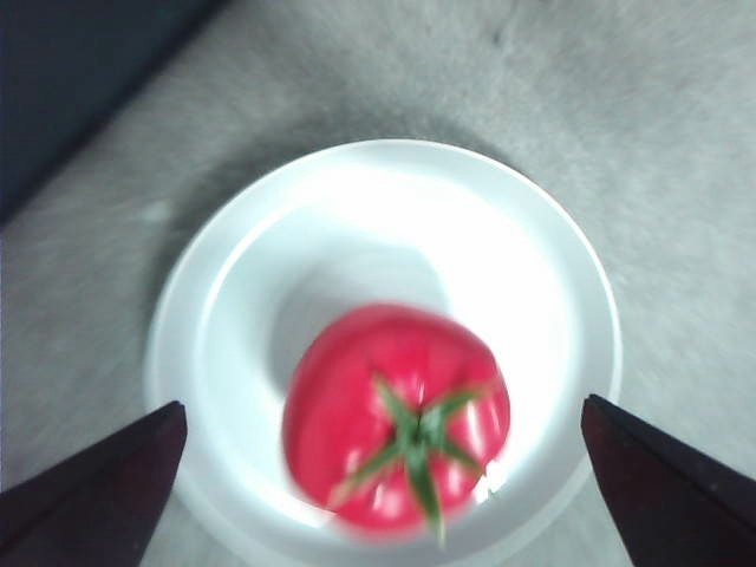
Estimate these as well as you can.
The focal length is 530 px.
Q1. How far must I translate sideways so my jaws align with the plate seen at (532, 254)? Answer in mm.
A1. 56 millimeters to the right

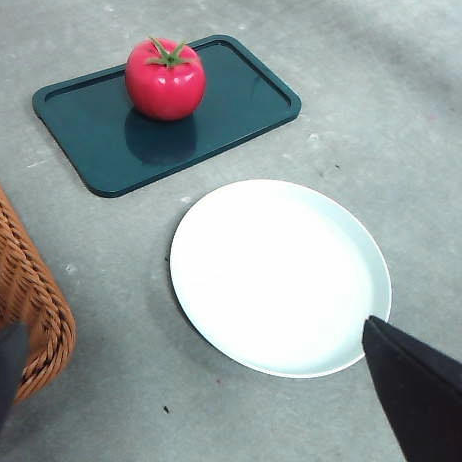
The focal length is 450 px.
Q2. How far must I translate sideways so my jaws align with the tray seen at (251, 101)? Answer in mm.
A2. 61 millimeters to the right

